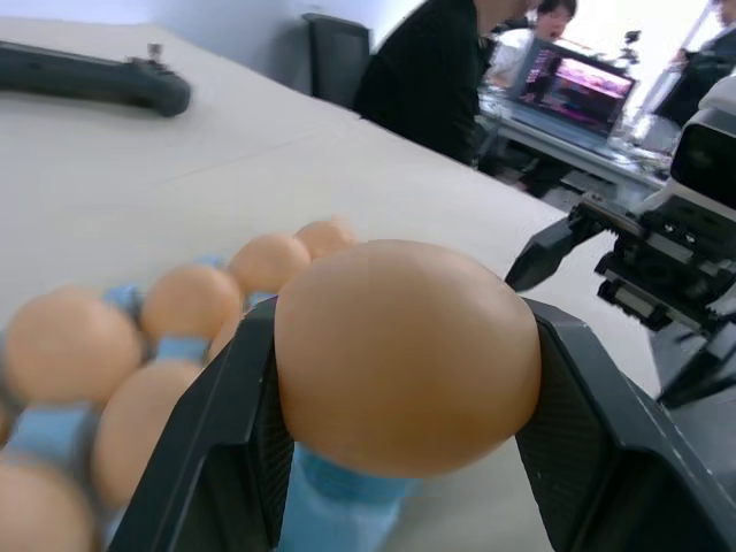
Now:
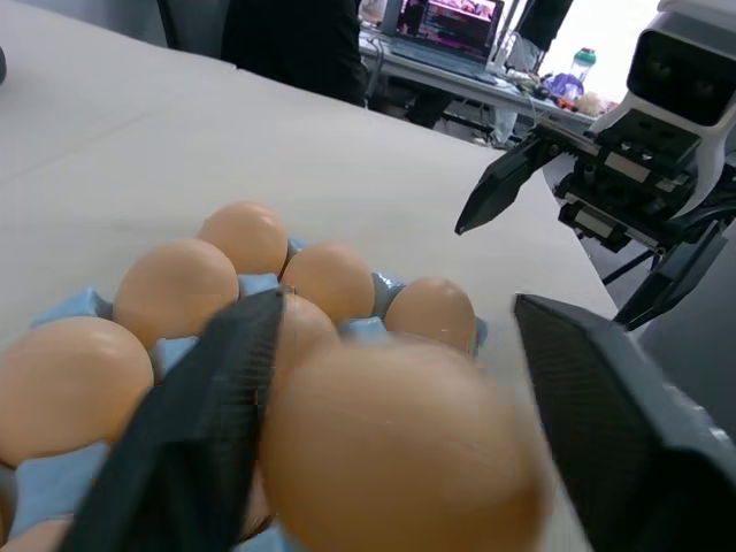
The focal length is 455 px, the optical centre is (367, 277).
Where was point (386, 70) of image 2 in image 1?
[503, 134]
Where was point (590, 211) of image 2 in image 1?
[631, 289]
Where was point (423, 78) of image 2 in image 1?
[539, 145]
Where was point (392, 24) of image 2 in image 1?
[517, 92]
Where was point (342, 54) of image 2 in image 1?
[460, 115]
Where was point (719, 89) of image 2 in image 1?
out of view
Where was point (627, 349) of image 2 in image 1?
on the gripper
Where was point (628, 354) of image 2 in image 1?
on the gripper
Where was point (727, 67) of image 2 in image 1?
out of view
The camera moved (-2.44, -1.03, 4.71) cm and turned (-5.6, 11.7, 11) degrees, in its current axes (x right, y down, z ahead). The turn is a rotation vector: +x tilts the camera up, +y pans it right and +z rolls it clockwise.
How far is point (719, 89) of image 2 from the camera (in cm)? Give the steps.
In image 1: out of view, so can't triangulate
Estimated depth ≈ 18.9 cm
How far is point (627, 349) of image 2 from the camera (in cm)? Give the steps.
In image 1: it moves with the camera, so can't triangulate
Estimated depth ≈ 7.2 cm
